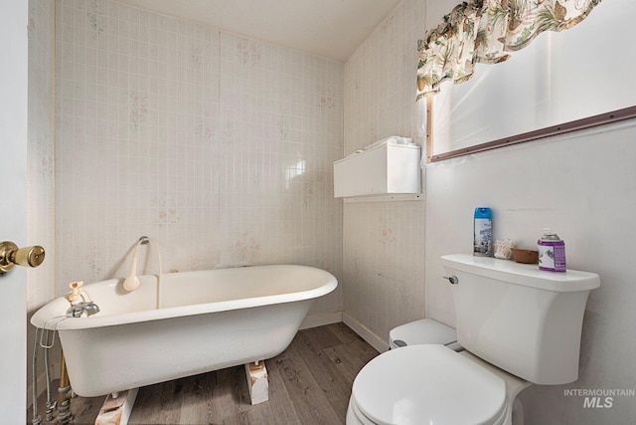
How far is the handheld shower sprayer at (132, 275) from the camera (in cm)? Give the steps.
Endpoints: (145, 236), (128, 292)
True span ≈ 38.4 cm
Span in the image = √((145 - 128)² + (292 - 236)²) = 59 px
Focal length ≈ 260 px
Distance from the camera = focal length · true span / span in the image = 260 · 38.4 / 59 = 169.2 cm
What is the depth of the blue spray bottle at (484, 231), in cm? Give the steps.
Endpoints: (483, 206), (483, 256)
True span ≈ 22.4 cm
Span in the image = 256 - 206 = 50 px
Distance from the camera = focal length · true span / span in the image = 260 · 22.4 / 50 = 116.5 cm
